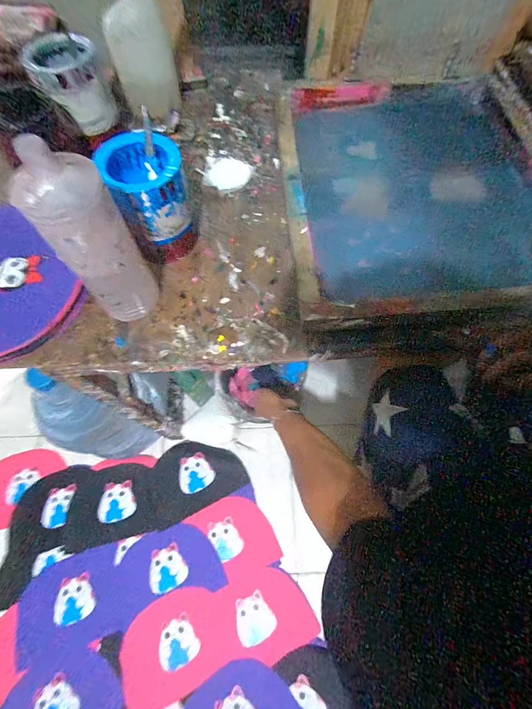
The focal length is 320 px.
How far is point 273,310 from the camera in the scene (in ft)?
1.59

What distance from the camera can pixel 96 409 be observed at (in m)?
0.75

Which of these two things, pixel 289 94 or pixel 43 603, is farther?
pixel 43 603

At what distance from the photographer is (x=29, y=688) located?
76.2 centimetres

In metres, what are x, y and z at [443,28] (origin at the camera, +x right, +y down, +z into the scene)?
(0.364, -0.667, 0.658)

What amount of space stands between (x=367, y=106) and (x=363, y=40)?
0.634ft

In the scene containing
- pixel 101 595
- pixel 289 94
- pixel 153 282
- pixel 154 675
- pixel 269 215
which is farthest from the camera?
pixel 101 595

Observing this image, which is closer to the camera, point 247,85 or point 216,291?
point 216,291

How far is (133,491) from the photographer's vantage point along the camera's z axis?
0.96 m

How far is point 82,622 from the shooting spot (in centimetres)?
83.9

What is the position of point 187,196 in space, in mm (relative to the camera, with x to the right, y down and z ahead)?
(-139, -279, 568)

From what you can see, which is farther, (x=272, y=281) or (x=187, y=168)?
(x=187, y=168)

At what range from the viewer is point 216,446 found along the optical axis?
3.229ft

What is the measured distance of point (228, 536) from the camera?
0.91 meters

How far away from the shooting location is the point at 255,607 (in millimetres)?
834

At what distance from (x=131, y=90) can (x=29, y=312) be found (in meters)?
0.47

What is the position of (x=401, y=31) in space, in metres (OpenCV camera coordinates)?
(0.297, -0.706, 0.703)

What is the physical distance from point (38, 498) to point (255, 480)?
2.080 feet

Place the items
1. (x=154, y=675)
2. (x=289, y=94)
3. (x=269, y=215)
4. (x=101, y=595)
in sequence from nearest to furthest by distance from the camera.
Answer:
(x=269, y=215) < (x=289, y=94) < (x=154, y=675) < (x=101, y=595)

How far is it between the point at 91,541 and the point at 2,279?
0.77 m

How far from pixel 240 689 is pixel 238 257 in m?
1.02

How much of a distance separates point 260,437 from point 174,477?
0.29 metres

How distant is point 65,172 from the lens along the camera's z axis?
0.973 ft
